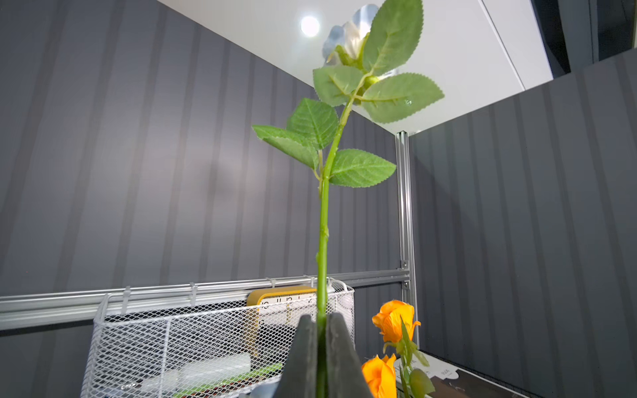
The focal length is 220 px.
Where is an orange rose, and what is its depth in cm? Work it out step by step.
Position in the image: (394, 310)
Edges: (380, 329), (414, 314)
Apparent span = √((414 - 380)² + (329 - 314)²) = 37 px
Actual span ≈ 6.0 cm
Depth = focal length · actual span / apparent span = 220 · 6.0 / 37 = 35.7 cm
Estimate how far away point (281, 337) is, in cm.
37.9
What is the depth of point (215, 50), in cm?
45.9
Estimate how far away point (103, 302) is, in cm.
28.8
